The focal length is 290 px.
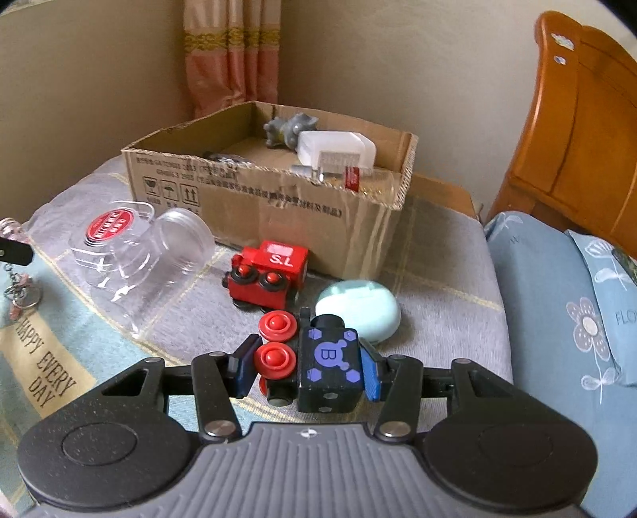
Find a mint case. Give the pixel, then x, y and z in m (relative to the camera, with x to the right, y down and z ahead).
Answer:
(358, 309), at (0.033, 0.023, 0.192)

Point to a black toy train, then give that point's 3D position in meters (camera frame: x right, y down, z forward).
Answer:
(315, 367), at (0.003, 0.038, 0.118)

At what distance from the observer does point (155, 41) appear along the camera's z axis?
0.484m

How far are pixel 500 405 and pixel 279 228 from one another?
0.188m

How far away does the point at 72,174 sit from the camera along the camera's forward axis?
18.59 inches

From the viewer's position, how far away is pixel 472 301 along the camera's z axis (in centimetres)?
23.7

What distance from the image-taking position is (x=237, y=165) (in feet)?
0.648

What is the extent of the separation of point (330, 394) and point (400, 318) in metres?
0.103

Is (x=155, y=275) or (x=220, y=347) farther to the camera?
(x=155, y=275)

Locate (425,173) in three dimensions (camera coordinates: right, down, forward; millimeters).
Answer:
(377, -324, 865)

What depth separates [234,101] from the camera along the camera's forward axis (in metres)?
0.640

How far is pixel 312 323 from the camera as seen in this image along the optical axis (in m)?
0.142

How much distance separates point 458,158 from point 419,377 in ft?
3.000

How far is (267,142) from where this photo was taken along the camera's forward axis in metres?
0.390

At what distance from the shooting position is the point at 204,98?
65.9 cm

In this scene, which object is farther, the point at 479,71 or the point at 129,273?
the point at 479,71

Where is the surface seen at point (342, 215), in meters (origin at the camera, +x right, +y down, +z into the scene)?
(0.023, -0.039, 0.195)

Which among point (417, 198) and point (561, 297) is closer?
point (417, 198)

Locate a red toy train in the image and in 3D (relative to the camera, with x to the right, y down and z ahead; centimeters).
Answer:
(269, 275), at (-2.5, 0.1, 19.4)

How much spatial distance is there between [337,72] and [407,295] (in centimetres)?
83.7
